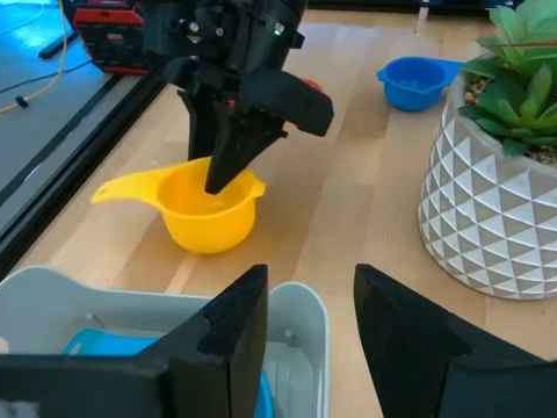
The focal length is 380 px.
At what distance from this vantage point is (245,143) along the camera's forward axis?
0.950 ft

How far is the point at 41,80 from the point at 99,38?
52.9 centimetres

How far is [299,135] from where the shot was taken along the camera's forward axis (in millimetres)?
408

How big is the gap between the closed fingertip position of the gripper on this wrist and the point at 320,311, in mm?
91

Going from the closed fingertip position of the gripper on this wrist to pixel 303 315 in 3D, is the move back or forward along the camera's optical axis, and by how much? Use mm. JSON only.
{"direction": "forward", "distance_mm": 111}

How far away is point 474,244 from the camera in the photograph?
243 millimetres

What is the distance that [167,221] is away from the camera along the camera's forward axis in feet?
0.960

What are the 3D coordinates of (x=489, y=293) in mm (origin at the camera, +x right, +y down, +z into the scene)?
(151, 60, 269)

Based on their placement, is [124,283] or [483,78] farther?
[124,283]

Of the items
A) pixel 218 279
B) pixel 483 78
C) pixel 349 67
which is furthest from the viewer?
pixel 349 67

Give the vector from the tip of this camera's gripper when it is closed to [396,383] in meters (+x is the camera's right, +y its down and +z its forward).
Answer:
(0.015, 0.016, -0.032)

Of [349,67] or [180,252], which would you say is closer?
[180,252]

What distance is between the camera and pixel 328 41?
53.3 cm

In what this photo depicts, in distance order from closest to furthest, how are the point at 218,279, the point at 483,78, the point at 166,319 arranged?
1. the point at 483,78
2. the point at 166,319
3. the point at 218,279

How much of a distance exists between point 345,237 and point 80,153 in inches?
11.34

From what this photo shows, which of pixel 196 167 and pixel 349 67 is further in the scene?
pixel 349 67

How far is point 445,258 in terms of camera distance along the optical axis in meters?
0.277

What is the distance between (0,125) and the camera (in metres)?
2.028

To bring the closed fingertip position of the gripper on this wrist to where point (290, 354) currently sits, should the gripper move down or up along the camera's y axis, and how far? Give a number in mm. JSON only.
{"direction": "down", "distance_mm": 80}

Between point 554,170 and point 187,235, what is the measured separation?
0.237m

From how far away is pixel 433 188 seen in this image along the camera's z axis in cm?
26.1

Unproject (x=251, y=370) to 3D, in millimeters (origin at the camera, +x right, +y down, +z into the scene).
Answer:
(-6, 33, 76)

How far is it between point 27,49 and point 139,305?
3115mm

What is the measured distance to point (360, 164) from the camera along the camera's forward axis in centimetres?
37.2

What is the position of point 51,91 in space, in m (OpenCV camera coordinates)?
(-1.353, -0.702, 2.213)

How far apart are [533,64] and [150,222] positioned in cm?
30.6

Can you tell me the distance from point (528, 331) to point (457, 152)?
13.8 cm
